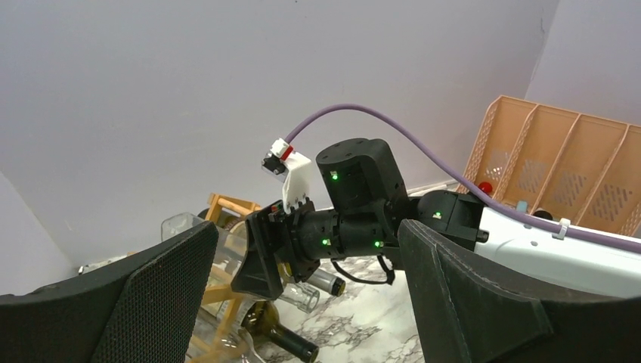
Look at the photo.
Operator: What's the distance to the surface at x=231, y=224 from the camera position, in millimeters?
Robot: 561 mm
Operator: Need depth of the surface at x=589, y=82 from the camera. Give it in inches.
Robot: 29.0 in
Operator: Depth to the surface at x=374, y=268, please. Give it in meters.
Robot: 0.709 m
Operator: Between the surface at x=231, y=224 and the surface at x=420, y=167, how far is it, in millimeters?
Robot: 569 mm
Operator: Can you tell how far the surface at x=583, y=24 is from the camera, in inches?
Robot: 28.3 in
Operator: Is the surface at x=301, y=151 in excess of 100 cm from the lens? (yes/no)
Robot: no
